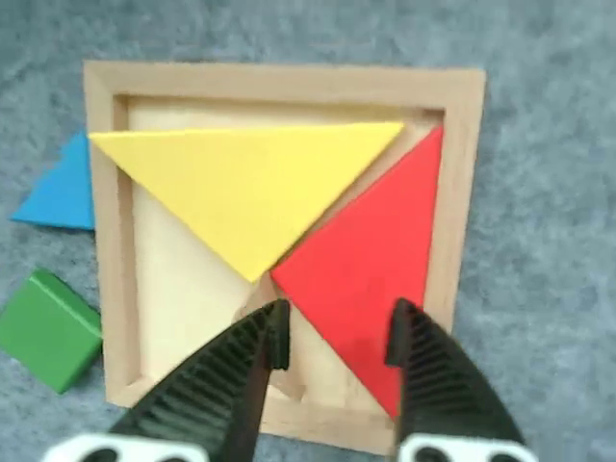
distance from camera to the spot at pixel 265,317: 4.3 inches
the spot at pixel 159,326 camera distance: 6.2 inches
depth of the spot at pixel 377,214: 5.1 inches
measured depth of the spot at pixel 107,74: 5.3 inches
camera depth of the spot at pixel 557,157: 5.0 inches
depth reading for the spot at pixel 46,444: 7.3 inches
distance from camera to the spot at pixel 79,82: 5.8 inches
